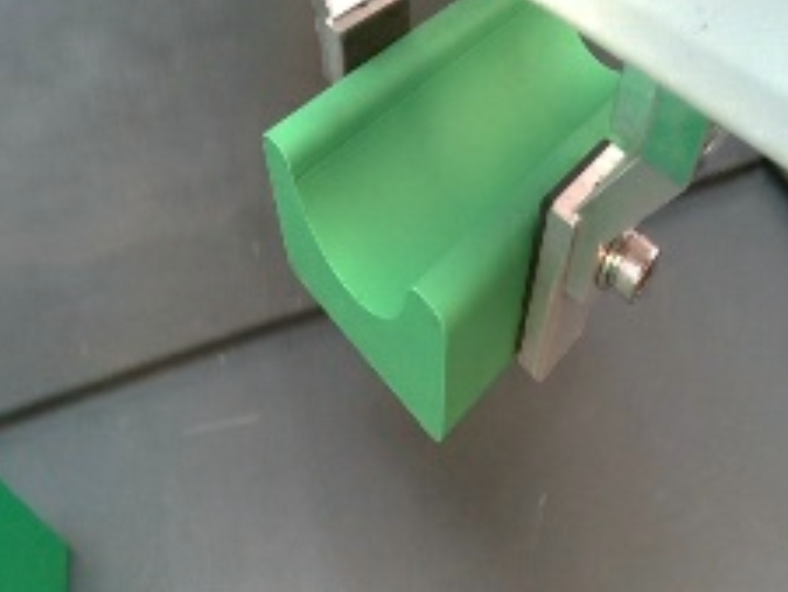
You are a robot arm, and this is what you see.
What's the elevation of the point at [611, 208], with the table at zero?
approximately 11.2 centimeters
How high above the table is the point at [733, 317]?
approximately 0.0 centimeters
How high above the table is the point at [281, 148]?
approximately 10.2 centimeters
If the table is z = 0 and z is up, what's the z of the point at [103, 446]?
approximately 0.0 centimeters
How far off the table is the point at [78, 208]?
approximately 4.5 centimeters
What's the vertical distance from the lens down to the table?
approximately 18.6 centimeters
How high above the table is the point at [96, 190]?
approximately 4.8 centimeters
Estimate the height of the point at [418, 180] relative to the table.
approximately 9.0 centimeters
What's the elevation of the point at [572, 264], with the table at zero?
approximately 10.2 centimeters
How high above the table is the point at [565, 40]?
approximately 9.1 centimeters
